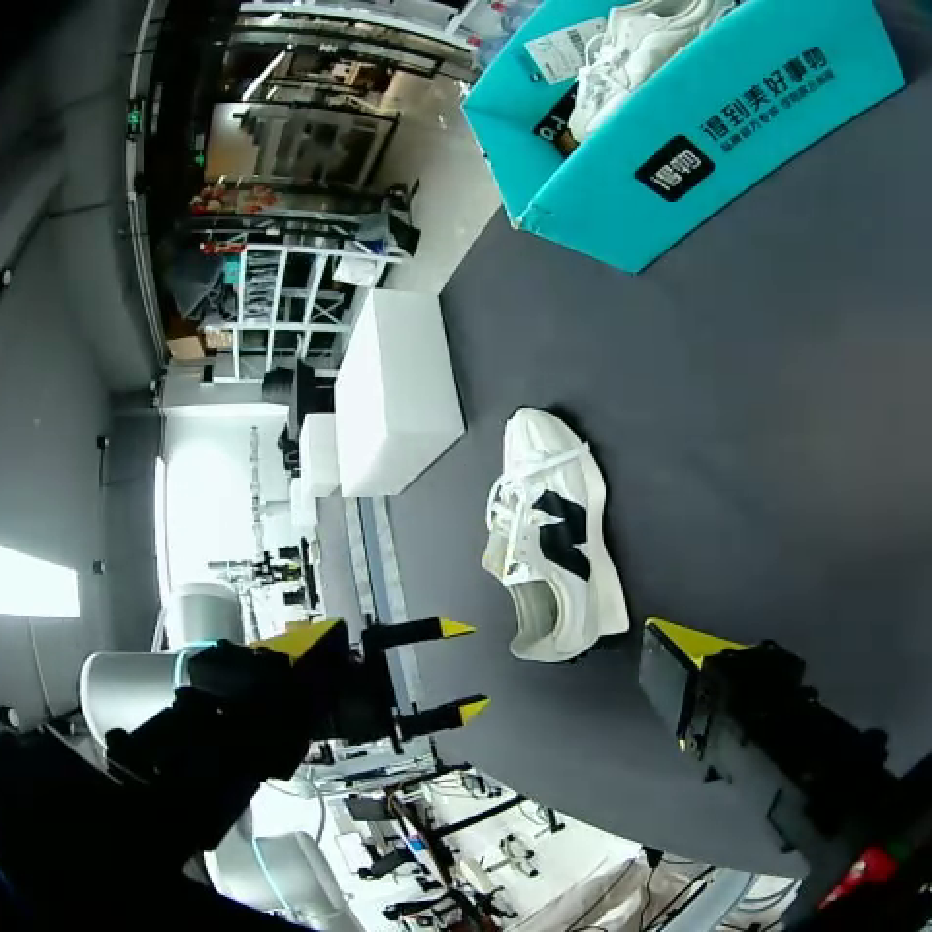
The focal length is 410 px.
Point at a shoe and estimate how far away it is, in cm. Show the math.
Location: (548, 554)
Edge pixels: (488, 544), (601, 524)
Span in the image = √((601 − 488)² + (544 − 524)²) = 115 px
Actual span ≈ 12.2 cm
Distance = focal length × actual span ÷ span in the image = 410 × 12.2 ÷ 115 = 43.5 cm
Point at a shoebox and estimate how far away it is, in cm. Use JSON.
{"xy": [682, 150], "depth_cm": 21.0}
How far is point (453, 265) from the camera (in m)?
2.377
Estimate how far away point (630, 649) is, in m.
0.403
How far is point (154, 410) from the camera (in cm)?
379.6
